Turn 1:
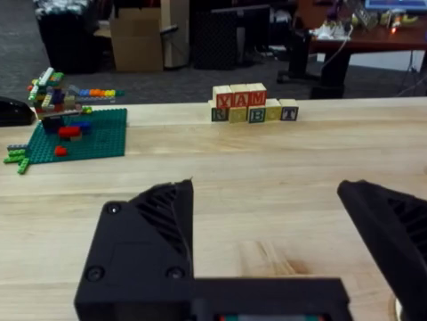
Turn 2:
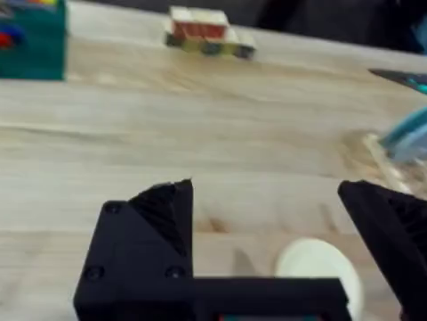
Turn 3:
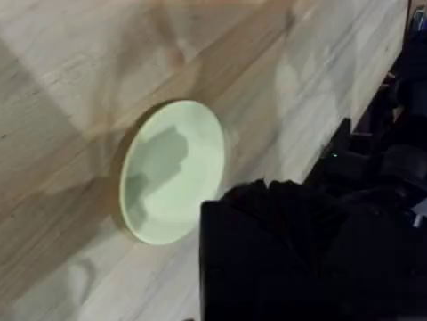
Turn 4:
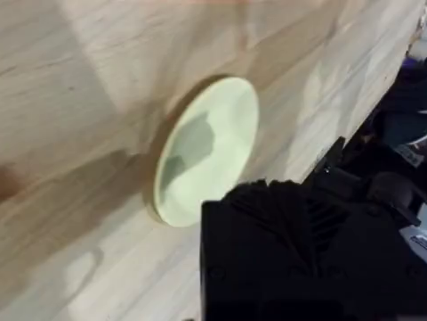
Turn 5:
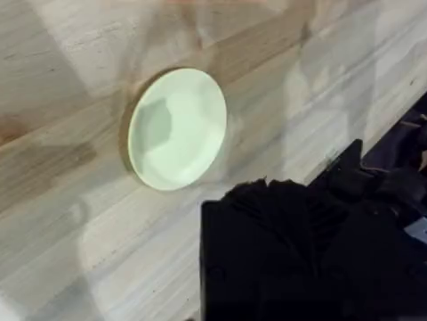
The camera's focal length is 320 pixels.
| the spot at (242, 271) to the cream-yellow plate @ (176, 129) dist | 19 cm. |
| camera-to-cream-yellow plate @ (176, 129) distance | 30 cm. |
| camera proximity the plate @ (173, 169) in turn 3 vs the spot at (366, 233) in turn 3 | The spot at (366, 233) in turn 3. |
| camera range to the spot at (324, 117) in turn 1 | 63 cm. |
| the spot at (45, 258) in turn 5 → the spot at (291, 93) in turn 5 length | 33 cm. |
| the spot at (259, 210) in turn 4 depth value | 16 cm. |
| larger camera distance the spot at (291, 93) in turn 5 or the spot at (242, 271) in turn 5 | The spot at (291, 93) in turn 5. |
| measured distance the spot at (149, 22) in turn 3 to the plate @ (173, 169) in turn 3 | 11 cm. |
